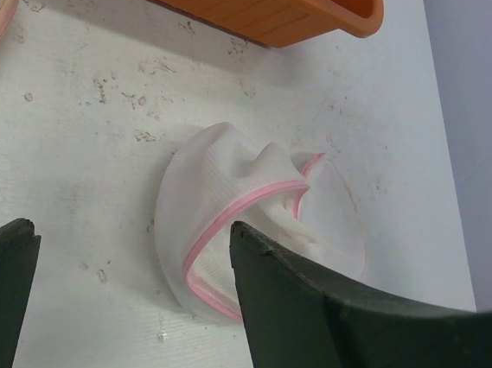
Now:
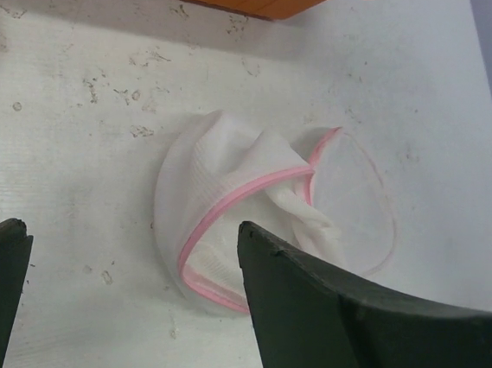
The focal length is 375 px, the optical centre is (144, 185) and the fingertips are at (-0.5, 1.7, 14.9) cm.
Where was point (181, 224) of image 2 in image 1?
[193, 223]
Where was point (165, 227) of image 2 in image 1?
[166, 229]
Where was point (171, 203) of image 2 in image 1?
[177, 205]
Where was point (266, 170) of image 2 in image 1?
[277, 178]
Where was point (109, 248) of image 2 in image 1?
[106, 247]
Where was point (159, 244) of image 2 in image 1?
[157, 246]
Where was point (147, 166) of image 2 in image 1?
[147, 170]
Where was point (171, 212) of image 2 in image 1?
[174, 214]
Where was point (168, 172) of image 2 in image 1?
[172, 176]
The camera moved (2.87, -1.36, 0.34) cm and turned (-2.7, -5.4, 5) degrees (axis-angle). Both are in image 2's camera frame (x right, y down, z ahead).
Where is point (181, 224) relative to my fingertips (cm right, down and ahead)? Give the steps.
Match in image 1: (193, 223)
Lens distortion: small
With the camera's turn undone = (193, 223) rotated by (2.7, 5.4, -5) degrees = (232, 200)
Shift in x = 232 - 181 = 51 px
Pixels from centre = 232 - 144 = 88 px
Depth = (focal length * move right - pixels from centre * move ahead) / shift = (375 * 2.87 - 88 * 0.34) / 51 = (1076.25 - 29.92) / 51 = 1046.33 / 51 = 20.5 cm
Right of the camera = (x - centre x) * depth / focal length = (181 - 144) * 20.5 / 375 = 2.0 cm
Down from the camera = (y - centre y) * depth / focal length = (224 - 185) * 20.5 / 375 = 2.1 cm
Offset = (right, down, depth) - fingertips = (2.0, 2.1, 20.5) - (-0.5, 1.7, 14.9) = (2.5, 0.4, 5.6) cm
Between the fingers? no
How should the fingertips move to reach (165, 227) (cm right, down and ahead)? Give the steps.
Match in image 1: (166, 229)
Lens distortion: small
With the camera's turn undone = (166, 229) rotated by (2.7, 5.4, -5) degrees = (205, 208)
Shift in x = 205 - 165 = 40 px
Pixels from centre = 205 - 144 = 61 px
Depth = (focal length * move right - pixels from centre * move ahead) / shift = (375 * 2.87 - 61 * 0.34) / 40 = (1076.25 - 20.74) / 40 = 1055.51 / 40 = 26.4 cm
Right of the camera = (x - centre x) * depth / focal length = (165 - 144) * 26.4 / 375 = 1.5 cm
Down from the camera = (y - centre y) * depth / focal length = (227 - 185) * 26.4 / 375 = 3.0 cm
Offset = (right, down, depth) - fingertips = (1.5, 3.0, 26.4) - (-0.5, 1.7, 14.9) = (2.0, 1.3, 11.5) cm
Between the fingers? no
